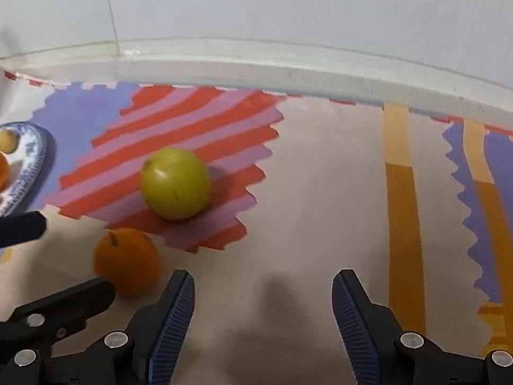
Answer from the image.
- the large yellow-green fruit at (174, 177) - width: 1.8 inches
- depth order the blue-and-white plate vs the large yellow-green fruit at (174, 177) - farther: the blue-and-white plate
